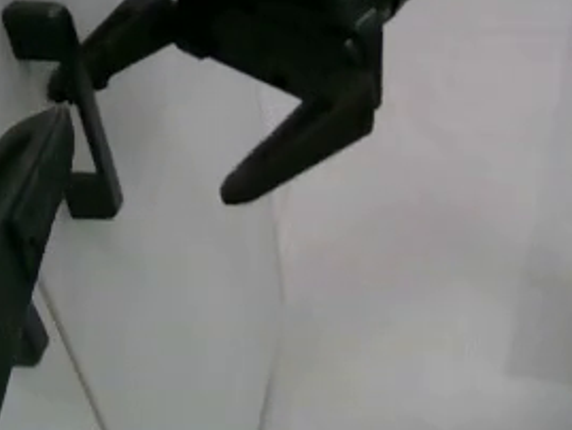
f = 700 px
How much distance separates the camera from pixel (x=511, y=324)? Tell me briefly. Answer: About 0.967 metres from the camera.
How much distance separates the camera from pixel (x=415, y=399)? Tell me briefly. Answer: About 0.890 metres from the camera.
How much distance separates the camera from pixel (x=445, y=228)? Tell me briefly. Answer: About 1.104 metres from the camera.
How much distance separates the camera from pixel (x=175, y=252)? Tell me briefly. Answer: About 0.477 metres from the camera.
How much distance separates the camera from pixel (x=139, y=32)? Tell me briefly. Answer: About 0.311 metres from the camera.
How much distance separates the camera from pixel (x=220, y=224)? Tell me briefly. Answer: About 0.586 metres from the camera.
